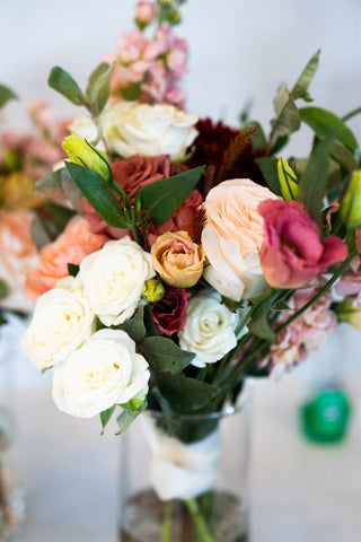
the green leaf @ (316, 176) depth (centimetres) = 58
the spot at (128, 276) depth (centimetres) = 62
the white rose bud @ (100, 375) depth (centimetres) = 61
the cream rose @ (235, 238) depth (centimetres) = 60
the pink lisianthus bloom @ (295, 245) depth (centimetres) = 56
